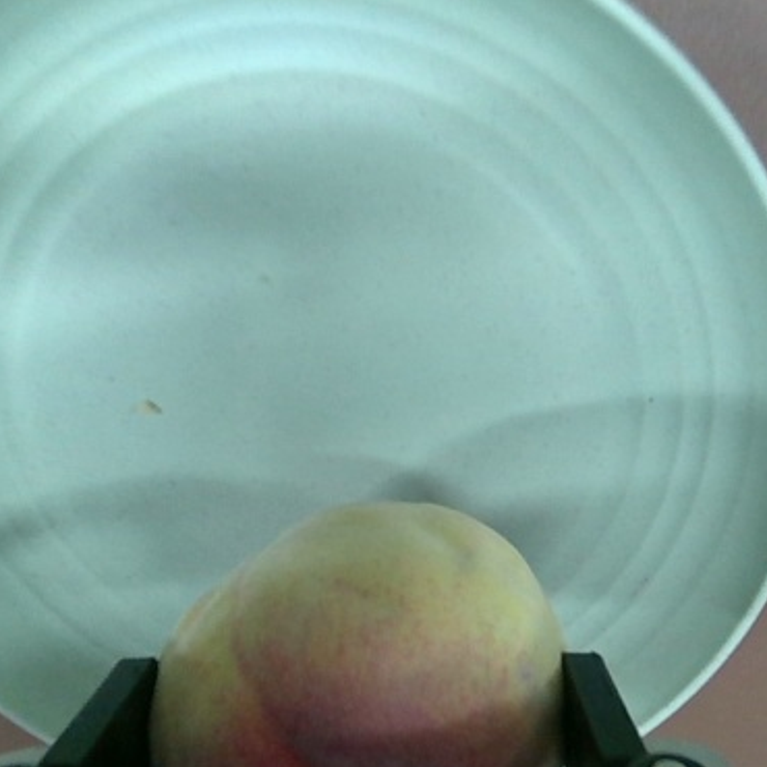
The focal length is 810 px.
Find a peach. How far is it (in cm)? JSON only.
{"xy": [357, 716], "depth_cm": 12.7}
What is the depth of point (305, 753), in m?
0.13
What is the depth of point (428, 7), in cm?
14.7
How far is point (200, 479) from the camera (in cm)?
19.6
